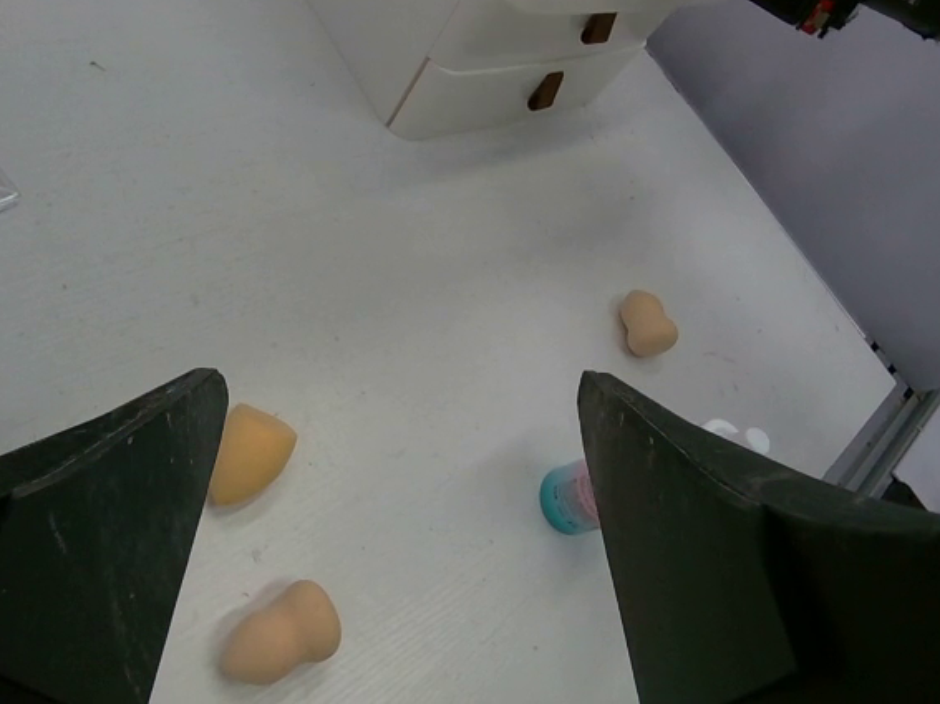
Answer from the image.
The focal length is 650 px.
Q: how far ahead along the gripper direction is the bottle seen at (569, 504)
Answer in cm. Round it. Answer in JSON.
A: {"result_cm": 8}
